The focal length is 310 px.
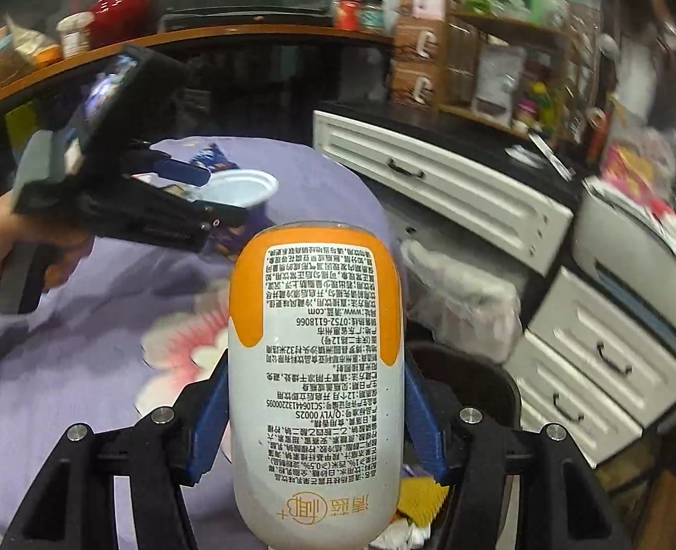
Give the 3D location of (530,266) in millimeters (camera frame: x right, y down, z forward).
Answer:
(398, -18, 554)

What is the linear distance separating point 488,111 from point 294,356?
85.7cm

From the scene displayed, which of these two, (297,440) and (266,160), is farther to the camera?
(266,160)

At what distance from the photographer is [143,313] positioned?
224 mm

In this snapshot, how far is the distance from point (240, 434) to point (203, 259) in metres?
0.235

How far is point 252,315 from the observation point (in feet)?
0.285

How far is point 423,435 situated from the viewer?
0.263 feet

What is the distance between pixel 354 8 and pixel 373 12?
9.7 cm

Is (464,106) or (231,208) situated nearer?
(231,208)

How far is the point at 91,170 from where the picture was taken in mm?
120

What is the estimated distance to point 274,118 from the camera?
1507mm

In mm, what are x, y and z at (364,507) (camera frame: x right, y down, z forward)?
(9, 69, 74)

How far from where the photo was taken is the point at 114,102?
108mm

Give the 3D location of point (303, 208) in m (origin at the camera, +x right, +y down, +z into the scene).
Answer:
(-0.041, -0.079, 0.367)

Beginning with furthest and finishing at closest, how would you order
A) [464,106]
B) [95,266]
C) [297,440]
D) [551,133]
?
[464,106], [551,133], [95,266], [297,440]

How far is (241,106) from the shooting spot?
137.2 centimetres

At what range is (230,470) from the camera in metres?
0.143

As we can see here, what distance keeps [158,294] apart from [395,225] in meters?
0.779

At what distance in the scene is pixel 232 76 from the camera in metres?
1.758

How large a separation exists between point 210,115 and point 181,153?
1.216 meters

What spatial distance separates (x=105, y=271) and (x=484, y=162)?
66.8 centimetres

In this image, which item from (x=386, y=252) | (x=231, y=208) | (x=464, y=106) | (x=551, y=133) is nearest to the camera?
(x=386, y=252)

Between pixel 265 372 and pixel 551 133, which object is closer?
pixel 265 372
